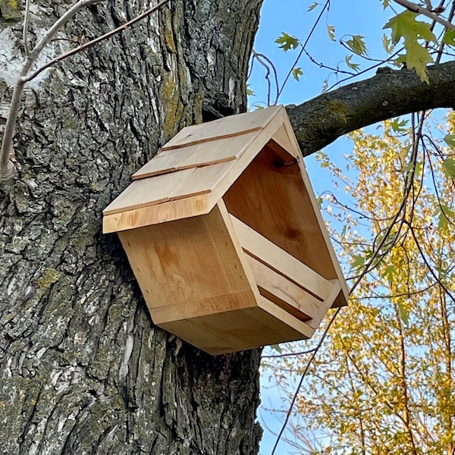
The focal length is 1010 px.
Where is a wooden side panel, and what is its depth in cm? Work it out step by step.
Pixel: (318, 213)
Endpoints: (286, 114), (346, 304)
Size in the image = √((346 − 286)² + (304 − 114)²) = 199 px
Physical size ≈ 32.4 cm
Distance from the camera = focal length × physical size / size in the image = 1010 × 32.4 / 199 = 164.4 cm
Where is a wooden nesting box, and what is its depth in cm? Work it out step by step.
Pixel: (230, 236)
Endpoints: (189, 127), (269, 343)
Size in the image = √((269 − 189)² + (343 − 127)²) = 230 px
Physical size ≈ 32.8 cm
Distance from the camera = focal length × physical size / size in the image = 1010 × 32.8 / 230 = 144.0 cm
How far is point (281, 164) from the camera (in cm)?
158.2
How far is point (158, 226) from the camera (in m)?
1.392
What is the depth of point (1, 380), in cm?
130.9
